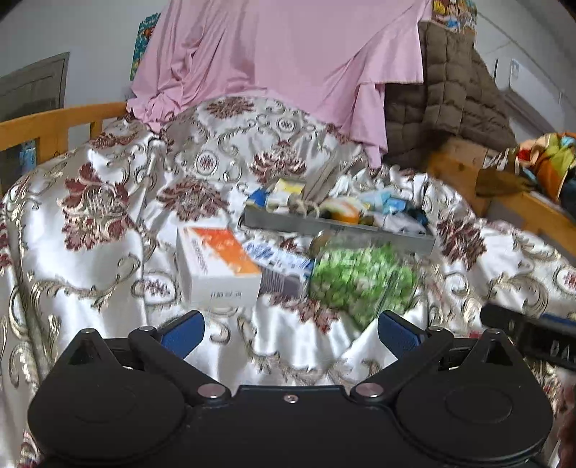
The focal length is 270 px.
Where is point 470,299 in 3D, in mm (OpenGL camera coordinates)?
(284, -82, -354)

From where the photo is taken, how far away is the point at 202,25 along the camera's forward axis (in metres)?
0.870

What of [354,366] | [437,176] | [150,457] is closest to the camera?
[150,457]

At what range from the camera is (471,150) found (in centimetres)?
65.9

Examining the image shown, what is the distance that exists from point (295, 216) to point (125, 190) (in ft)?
0.976

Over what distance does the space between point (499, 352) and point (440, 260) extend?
434 millimetres

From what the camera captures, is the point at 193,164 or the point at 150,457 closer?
the point at 150,457

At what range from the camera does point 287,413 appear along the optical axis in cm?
5.3

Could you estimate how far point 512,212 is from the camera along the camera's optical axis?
479 mm

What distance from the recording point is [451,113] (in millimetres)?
658

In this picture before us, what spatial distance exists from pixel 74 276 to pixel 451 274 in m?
0.540

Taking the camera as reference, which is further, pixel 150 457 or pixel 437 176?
pixel 437 176

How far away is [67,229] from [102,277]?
0.094 meters

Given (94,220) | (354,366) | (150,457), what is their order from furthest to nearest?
(94,220) → (354,366) → (150,457)

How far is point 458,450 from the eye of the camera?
3.3 cm

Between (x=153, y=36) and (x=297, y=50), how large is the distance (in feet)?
2.263

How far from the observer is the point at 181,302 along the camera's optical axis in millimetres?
263

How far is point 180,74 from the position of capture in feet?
3.158

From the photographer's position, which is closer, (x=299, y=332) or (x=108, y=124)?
(x=299, y=332)

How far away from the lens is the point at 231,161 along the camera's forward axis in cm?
67.3

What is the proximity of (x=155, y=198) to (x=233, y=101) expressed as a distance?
52.6 centimetres

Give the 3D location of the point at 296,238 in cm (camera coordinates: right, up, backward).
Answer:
(0.9, 1.6, -45.6)

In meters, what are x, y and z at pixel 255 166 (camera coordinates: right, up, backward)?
(-0.097, 0.221, -0.704)
